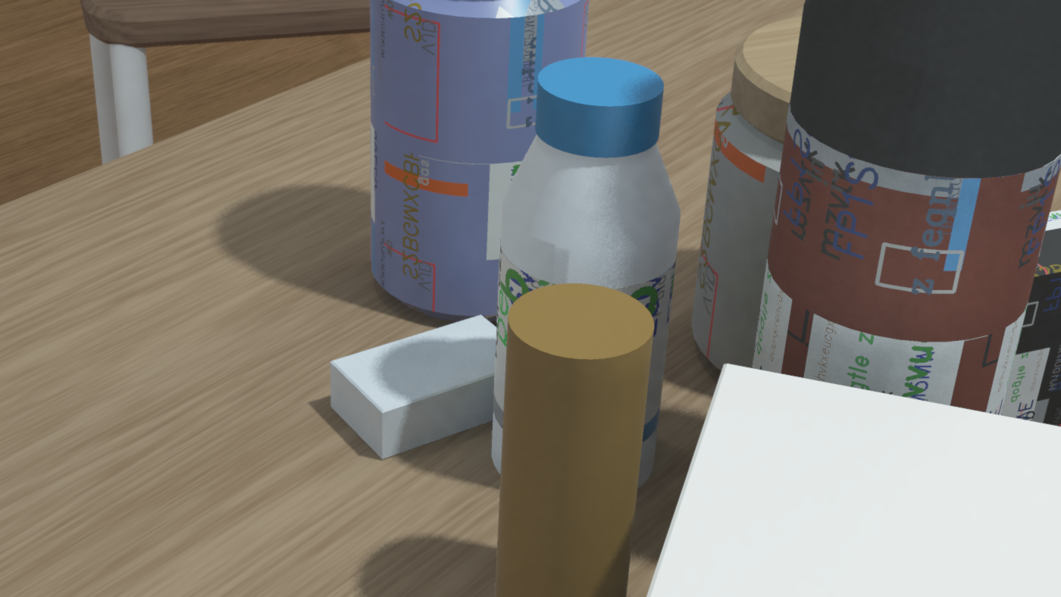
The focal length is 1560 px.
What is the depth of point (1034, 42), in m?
0.309
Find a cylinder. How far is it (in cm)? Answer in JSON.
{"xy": [571, 441], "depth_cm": 33.0}
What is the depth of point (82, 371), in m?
0.449
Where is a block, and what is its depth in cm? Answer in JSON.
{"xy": [418, 386], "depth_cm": 42.1}
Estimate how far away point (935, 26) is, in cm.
30.7
